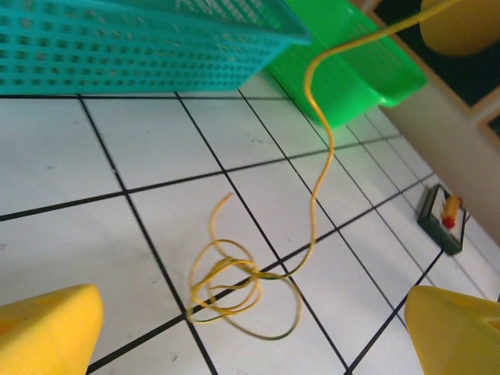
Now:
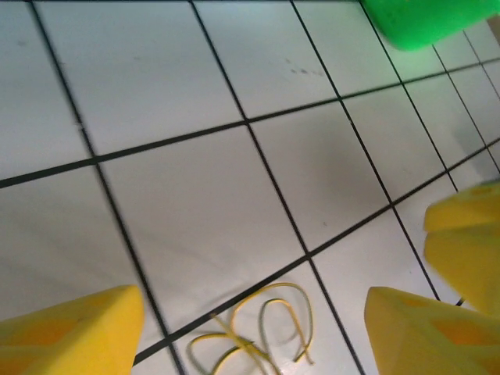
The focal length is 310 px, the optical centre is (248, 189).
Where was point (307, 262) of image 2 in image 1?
[280, 265]
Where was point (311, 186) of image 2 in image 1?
[275, 214]
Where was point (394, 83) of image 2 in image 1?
[324, 149]
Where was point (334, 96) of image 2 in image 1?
[283, 157]
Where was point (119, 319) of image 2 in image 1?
on the gripper
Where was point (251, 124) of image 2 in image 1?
[227, 173]
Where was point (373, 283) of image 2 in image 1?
[332, 283]
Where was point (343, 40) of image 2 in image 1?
[283, 122]
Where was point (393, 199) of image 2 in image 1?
[337, 225]
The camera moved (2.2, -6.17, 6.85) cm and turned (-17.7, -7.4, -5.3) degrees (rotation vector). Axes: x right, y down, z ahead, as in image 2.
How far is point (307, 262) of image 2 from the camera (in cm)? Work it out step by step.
Same point in image 1: (280, 265)
Lens distortion: small
Corrected for the turn = (280, 265) rotated by (17.7, 7.4, 5.3) degrees = (317, 173)
Parallax in y = 173 − 262 = -89 px
Pixels from centre = 173 − 189 = -16 px
Depth = (focal length × move down − pixels from centre × move ahead) ÷ parallax = (310 × (-6.17) − (-16) × 6.85) ÷ (-89) = (-1912.7 − (-109.6)) ÷ (-89) = -1803.1 ÷ (-89) = 20.3 cm
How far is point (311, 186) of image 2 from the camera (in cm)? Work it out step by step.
Same point in image 1: (275, 214)
Lens distortion: small
Corrected for the turn = (275, 214) rotated by (17.7, 7.4, 5.3) degrees = (319, 121)
Parallax in y = 121 − 186 = -65 px
Pixels from centre = 121 − 189 = -68 px
Depth = (focal length × move down − pixels from centre × move ahead) ÷ parallax = (310 × (-6.17) − (-68) × 6.85) ÷ (-65) = (-1912.7 − (-465.8)) ÷ (-65) = -1446.9 ÷ (-65) = 22.3 cm
